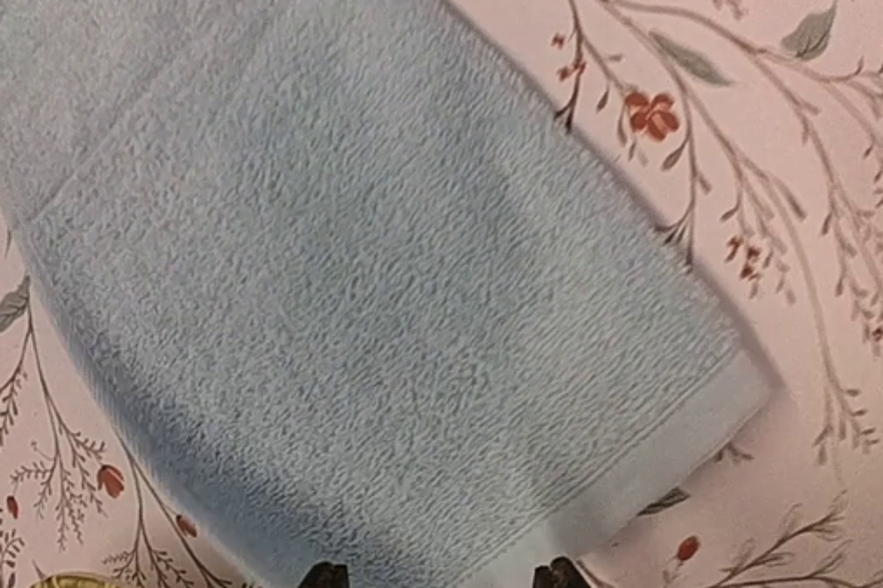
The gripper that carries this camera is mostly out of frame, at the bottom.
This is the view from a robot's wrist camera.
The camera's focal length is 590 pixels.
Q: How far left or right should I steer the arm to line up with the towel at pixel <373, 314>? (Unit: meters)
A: left: 0.017 meters
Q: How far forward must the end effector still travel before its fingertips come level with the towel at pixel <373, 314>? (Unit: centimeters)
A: ~8.2 centimeters
